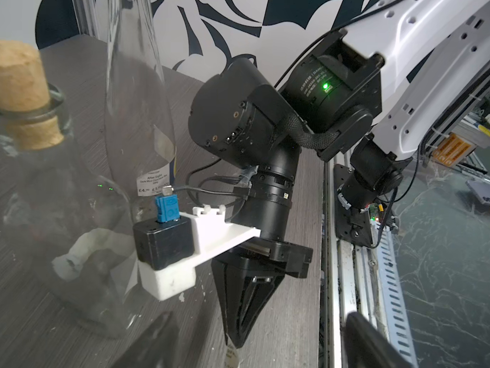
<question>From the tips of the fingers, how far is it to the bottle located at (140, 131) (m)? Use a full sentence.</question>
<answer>The Euclidean distance from the gripper fingertips to the bottle located at (140, 131) is 0.21 m.</answer>
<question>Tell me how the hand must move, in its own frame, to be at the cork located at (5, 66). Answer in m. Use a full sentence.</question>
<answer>In the end effector's own frame, reaching the cork located at (5, 66) takes a move of 0.09 m left, 0.09 m up and 0.03 m forward.</answer>
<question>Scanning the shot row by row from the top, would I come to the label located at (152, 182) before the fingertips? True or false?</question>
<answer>True.</answer>
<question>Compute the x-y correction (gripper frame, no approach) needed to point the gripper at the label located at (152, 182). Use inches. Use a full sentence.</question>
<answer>To line the gripper up with the label located at (152, 182) in its own frame, it should move 5 in left and 1 in down.</answer>
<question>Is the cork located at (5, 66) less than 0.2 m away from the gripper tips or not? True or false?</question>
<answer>True.</answer>
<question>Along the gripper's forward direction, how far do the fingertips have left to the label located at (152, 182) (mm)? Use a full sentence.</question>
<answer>In the pointing direction, the distance still to close between the jaws and the label located at (152, 182) is 189 mm.</answer>
